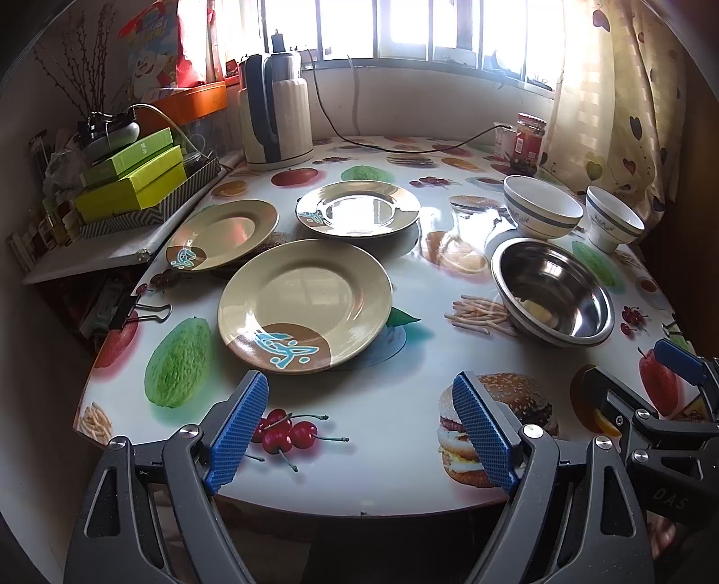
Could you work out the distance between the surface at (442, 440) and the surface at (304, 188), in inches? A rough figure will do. roughly 15 inches
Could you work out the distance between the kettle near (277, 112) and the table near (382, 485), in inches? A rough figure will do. roughly 21 inches
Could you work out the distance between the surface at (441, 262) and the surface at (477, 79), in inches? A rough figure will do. roughly 25 inches
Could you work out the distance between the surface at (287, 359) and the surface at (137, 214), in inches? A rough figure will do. roughly 17 inches
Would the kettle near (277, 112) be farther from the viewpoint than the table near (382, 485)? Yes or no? Yes
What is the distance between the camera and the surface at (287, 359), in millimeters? 185 millimeters.
